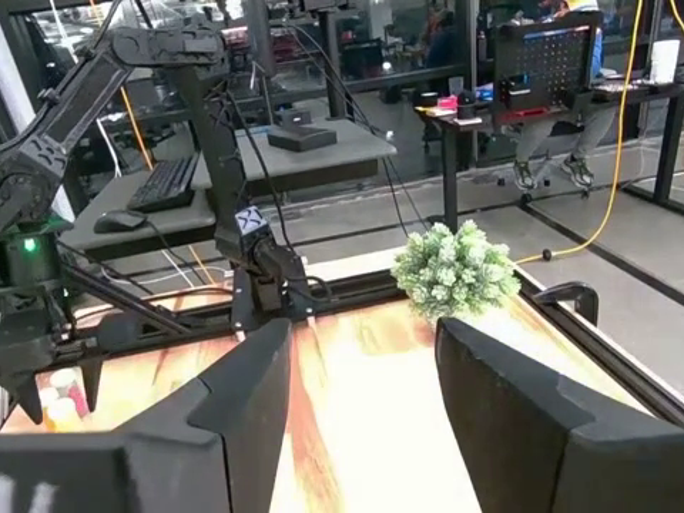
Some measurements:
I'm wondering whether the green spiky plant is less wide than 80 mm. No.
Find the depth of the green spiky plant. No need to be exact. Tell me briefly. Looks like 545 mm.
